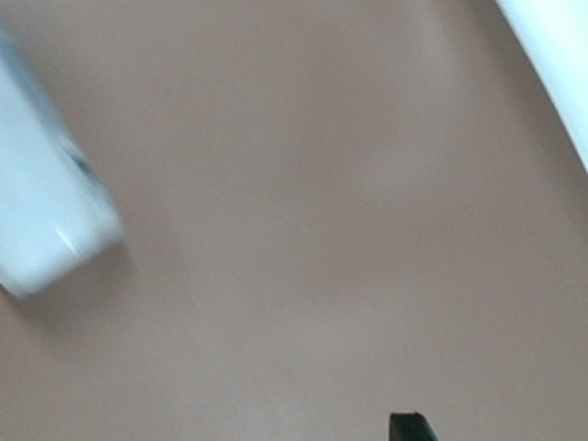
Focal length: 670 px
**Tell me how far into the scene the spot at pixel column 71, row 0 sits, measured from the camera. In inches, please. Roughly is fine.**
Roughly 16 inches from the viewpoint.

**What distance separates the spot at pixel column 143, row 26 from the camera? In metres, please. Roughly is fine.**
0.41 metres from the camera.

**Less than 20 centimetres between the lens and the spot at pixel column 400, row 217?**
No.

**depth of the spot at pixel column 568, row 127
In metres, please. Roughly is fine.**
I'd say 0.47 metres.

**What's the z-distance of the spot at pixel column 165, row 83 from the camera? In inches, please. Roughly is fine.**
Close to 16 inches.

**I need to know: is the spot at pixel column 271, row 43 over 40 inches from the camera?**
No.

